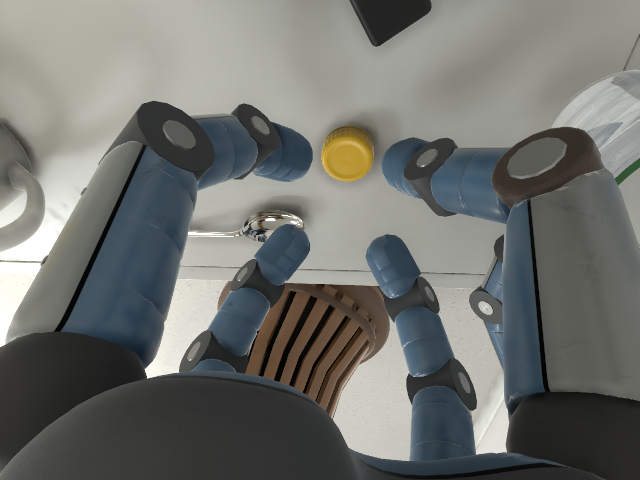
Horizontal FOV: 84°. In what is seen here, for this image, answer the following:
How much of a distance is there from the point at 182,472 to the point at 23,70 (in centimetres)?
27.1

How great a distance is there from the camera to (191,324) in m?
1.783

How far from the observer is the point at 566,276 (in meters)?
0.060

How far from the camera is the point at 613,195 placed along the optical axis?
7.2 centimetres

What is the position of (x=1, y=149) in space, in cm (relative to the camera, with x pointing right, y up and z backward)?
(-20.3, 5.8, -22.7)

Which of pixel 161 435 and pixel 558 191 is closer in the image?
pixel 161 435

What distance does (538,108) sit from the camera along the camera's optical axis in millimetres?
192

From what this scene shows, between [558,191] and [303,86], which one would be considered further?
[303,86]

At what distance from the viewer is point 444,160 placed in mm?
114

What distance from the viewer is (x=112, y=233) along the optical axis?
0.064 metres

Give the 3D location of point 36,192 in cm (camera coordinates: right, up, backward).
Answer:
(-17.9, 3.0, -22.5)

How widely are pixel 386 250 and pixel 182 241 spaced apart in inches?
4.47

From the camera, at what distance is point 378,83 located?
19.3 centimetres

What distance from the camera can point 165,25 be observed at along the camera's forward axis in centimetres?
18.6

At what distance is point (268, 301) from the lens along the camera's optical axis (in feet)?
0.571

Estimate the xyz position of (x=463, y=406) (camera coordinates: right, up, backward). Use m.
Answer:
(0.055, -0.064, -0.138)

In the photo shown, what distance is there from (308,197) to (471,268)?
136 millimetres

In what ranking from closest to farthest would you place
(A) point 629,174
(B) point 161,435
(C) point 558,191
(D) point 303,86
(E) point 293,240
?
(B) point 161,435
(C) point 558,191
(A) point 629,174
(E) point 293,240
(D) point 303,86

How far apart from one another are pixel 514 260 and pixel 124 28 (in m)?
0.218

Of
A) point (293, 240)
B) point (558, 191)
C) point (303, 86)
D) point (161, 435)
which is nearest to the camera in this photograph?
point (161, 435)

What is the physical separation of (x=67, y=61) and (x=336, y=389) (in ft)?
3.618

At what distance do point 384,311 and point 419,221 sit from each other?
928 mm

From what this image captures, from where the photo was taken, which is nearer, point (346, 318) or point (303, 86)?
point (303, 86)
